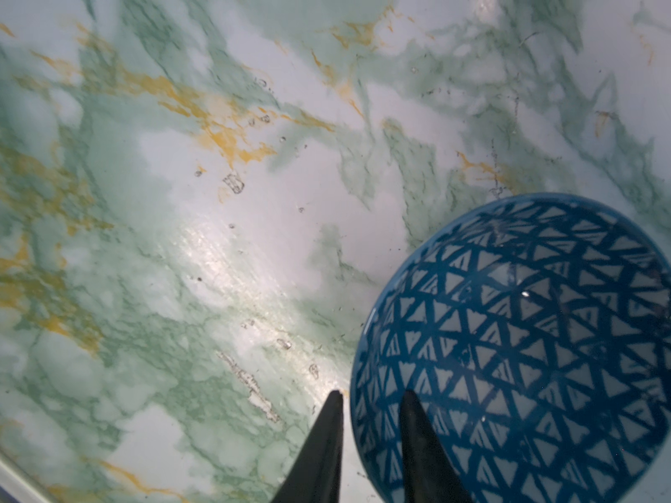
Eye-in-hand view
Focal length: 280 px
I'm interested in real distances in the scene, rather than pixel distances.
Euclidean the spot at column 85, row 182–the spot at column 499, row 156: 190 mm
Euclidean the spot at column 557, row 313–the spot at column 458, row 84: 109 mm
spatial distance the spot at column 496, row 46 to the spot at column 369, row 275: 119 mm
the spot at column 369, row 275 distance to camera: 140 mm
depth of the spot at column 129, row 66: 126 mm
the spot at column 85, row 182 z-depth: 132 mm
